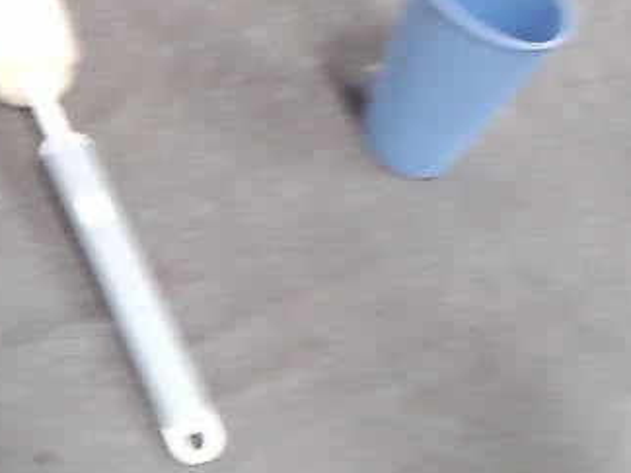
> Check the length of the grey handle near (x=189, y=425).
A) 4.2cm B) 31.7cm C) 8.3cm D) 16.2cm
D)
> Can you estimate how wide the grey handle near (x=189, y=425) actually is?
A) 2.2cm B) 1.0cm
A)
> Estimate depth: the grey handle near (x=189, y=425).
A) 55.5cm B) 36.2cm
B)
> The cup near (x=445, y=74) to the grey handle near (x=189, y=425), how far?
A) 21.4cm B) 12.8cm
A)
